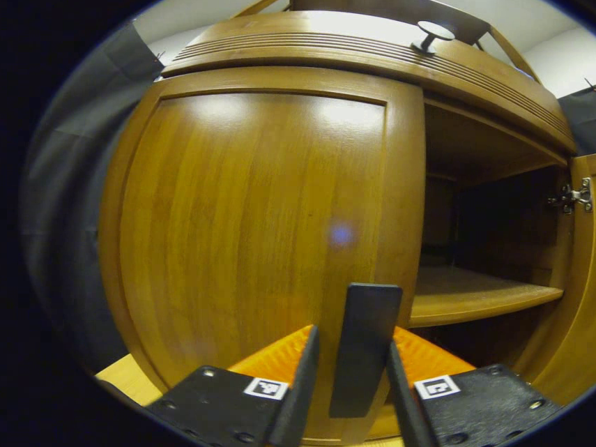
does the camera sit more than 0.07 m from the spot at [395, 57]
Yes or no?
yes
From the viewpoint of this shot, is the spot at [316, 127] under 0.1 m away? Yes or no?
no
Which one is less deep in the scene, the spot at [397, 130] or the spot at [454, 373]?
the spot at [454, 373]
Of the spot at [385, 333] and the spot at [449, 129], which sits deeper in the scene?
the spot at [449, 129]
Say whether the spot at [217, 230] is located less than 0.08 m from the camera that shot this. Yes or no?
no
What's the straight distance from the spot at [395, 57] over to the spot at [217, 230], in m?
about 0.22 m
What's the spatial distance between the spot at [397, 130] and the spot at [454, 373], in m?
about 0.17 m
Please determine how far apart the spot at [316, 127] and the spot at [449, 129] are. I need it in m.
about 0.16 m
